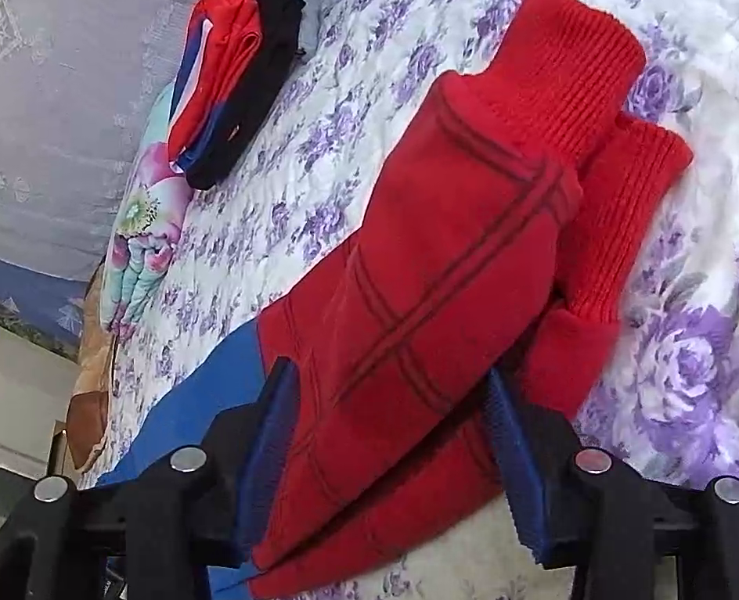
### Of the surface at 701,371 and the surface at 160,303, which has the smaller depth? Tell me briefly.
The closer one is the surface at 701,371.

### How far away from the viewer does the surface at 470,269 sit (inches)? Tell me briefly.
Somewhere near 3.8 in.

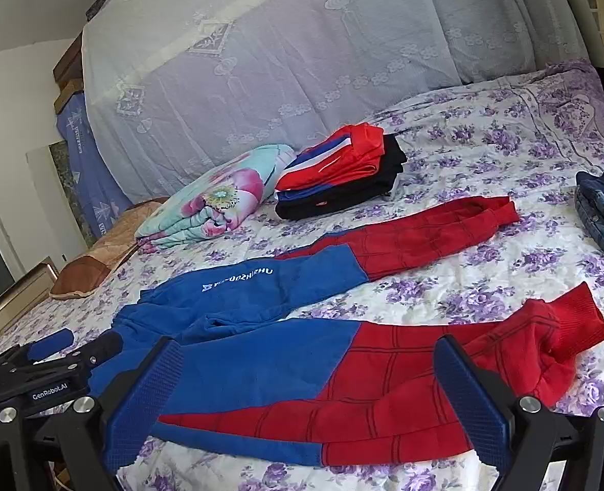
### Of the surface at 242,68 and the surface at 320,342, which has the smaller depth? Tell me briefly.
The closer one is the surface at 320,342.

### How far away from the viewer does the surface at 361,187 sit (inches)? Tell me briefly.
Somewhere near 23.5 in.

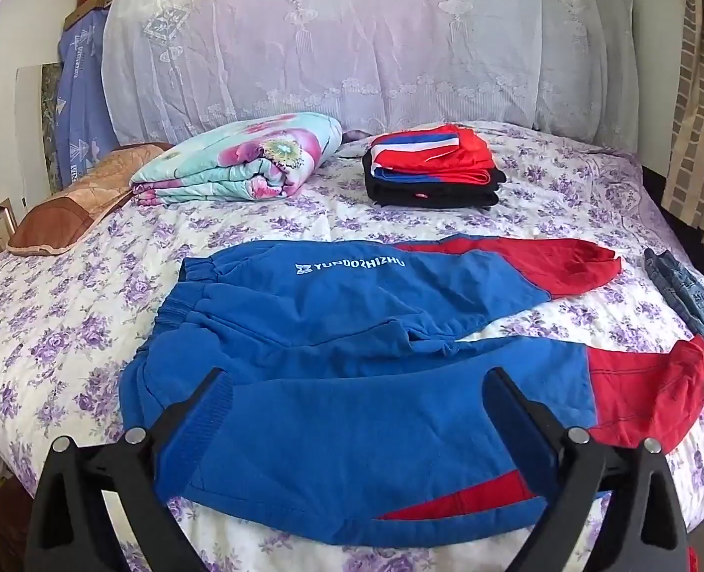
### Of the surface at 319,63 and the surface at 478,510, which has the smaller depth? Tell me briefly.
The closer one is the surface at 478,510.

### How far away from the viewer does the surface at 132,256 sit (inches)? Tell me briefly.
Somewhere near 15.2 in.

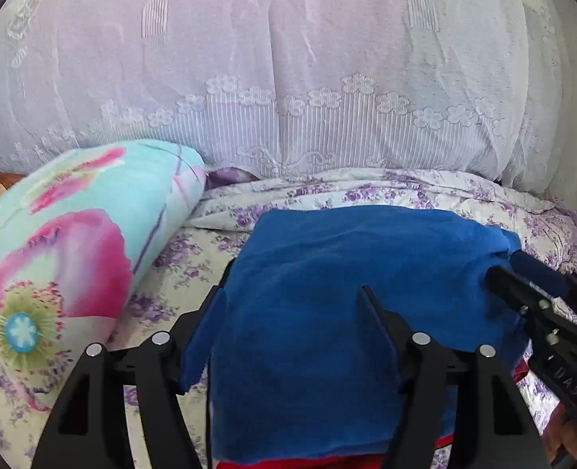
### Of the surface at 187,154 and the surface at 462,314, which has the smaller depth? Tell me briefly.
The closer one is the surface at 462,314.

### How far away from the viewer does the surface at 470,118 sit (inches)? Tell me briefly.
Somewhere near 11.4 in.

